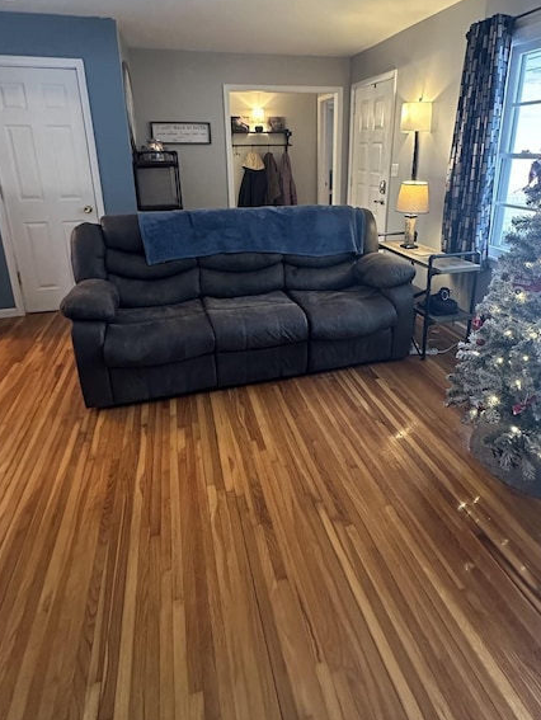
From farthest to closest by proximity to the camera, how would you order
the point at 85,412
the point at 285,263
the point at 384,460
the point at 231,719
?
1. the point at 285,263
2. the point at 85,412
3. the point at 384,460
4. the point at 231,719

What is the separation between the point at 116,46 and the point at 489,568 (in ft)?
13.9

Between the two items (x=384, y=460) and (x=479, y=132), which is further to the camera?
(x=479, y=132)

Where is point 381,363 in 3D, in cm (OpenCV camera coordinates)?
(78, 0, 294)

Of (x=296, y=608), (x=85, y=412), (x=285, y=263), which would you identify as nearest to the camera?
(x=296, y=608)

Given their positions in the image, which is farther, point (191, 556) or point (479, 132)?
point (479, 132)

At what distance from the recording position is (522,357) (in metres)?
1.81

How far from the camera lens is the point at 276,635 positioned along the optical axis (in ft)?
4.80

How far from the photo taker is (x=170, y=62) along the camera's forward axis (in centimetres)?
421

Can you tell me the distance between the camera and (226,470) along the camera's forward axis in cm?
210

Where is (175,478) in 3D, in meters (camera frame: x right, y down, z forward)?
(-0.42, 0.50, 2.08)

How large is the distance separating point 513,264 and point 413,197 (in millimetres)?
1476

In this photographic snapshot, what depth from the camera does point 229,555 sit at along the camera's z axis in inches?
67.5

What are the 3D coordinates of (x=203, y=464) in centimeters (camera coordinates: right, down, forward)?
(-30, 46, 215)

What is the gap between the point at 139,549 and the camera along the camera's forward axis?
1.76 m

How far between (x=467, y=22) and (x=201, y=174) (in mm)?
3107

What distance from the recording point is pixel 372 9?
284cm

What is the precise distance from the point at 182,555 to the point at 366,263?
2.18 metres

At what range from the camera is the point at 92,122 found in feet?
11.3

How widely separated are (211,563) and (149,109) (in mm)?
4548

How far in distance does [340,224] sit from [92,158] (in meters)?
2.29

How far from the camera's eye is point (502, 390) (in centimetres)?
193

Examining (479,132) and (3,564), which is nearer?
(3,564)
